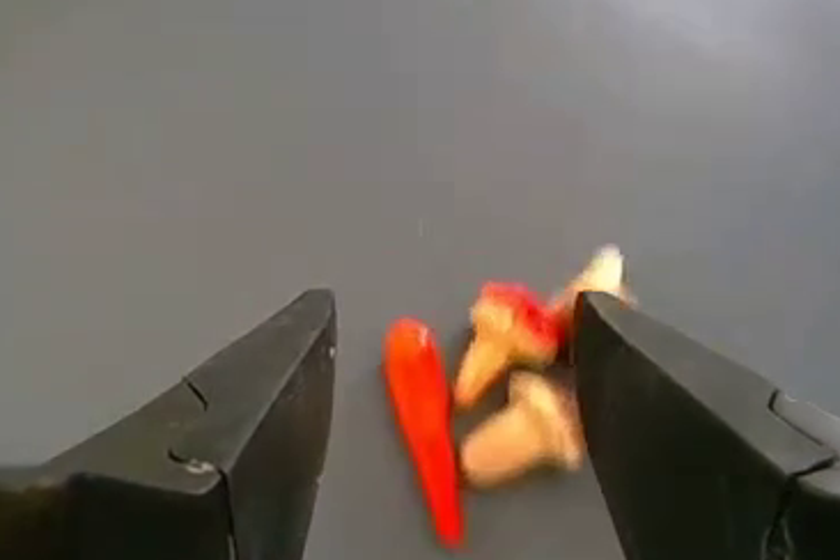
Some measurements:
> Depth to the red chili pepper at (414, 359), please. Measure in centimeters.
19.4 cm.
> Compute the lateral displacement of the red chili pepper at (414, 359) from the center of the fingertips. Measure in centimeters.
0.4 cm left.
> in my own camera frame should I move up or down so I'm pointing straight at the red chili pepper at (414, 359)
Down.
